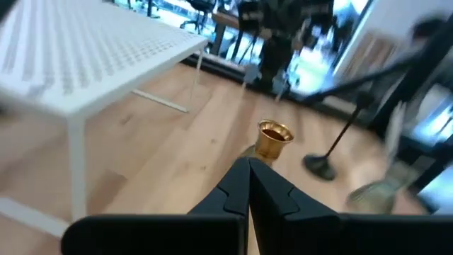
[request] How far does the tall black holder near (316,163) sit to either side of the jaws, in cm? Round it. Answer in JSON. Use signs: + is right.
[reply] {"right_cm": 16}
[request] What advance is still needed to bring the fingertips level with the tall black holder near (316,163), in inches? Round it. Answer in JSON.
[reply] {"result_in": 12}
